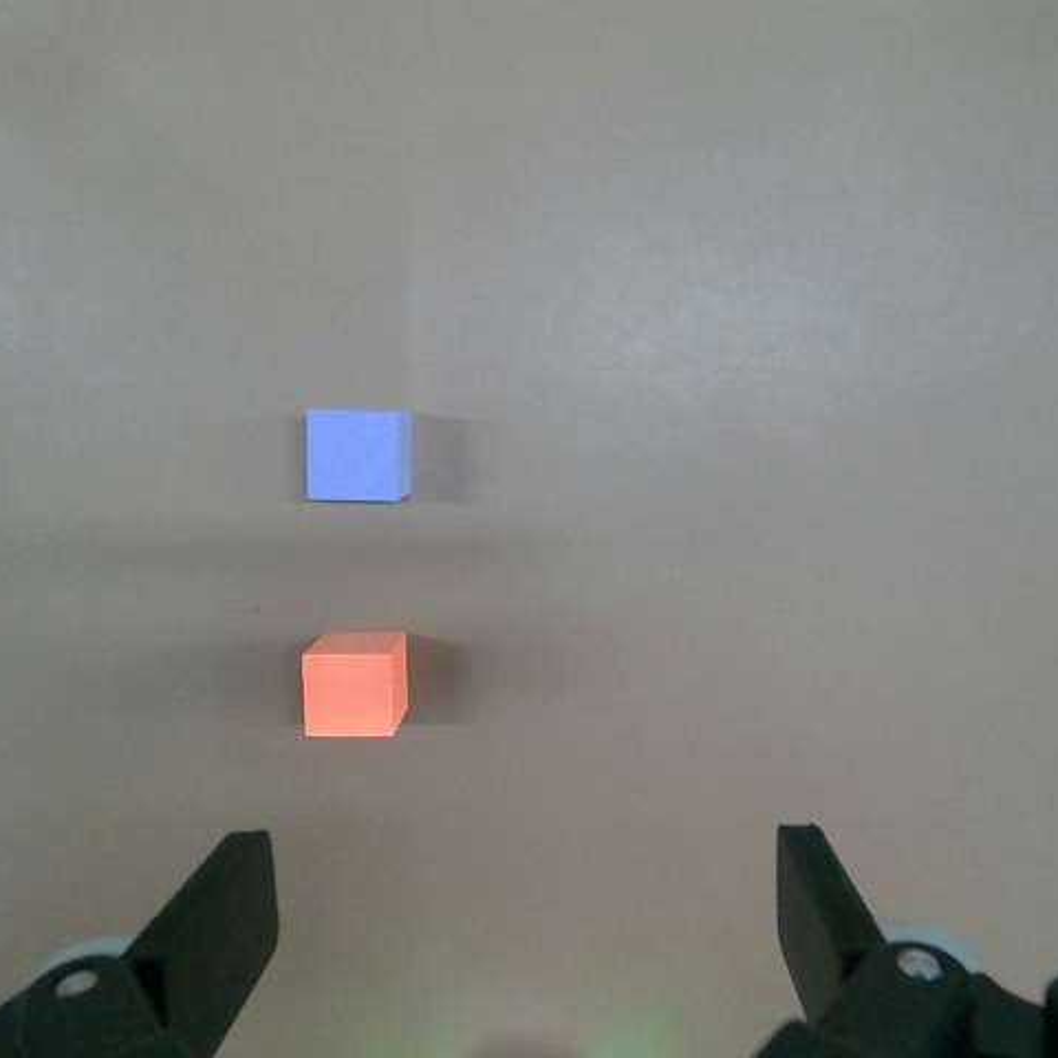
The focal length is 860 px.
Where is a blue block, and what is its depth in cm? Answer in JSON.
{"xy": [360, 450], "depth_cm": 57.4}
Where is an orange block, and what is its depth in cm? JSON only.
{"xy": [353, 671], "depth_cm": 58.9}
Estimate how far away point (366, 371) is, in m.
0.625
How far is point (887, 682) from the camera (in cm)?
66.8
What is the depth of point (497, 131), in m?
0.600
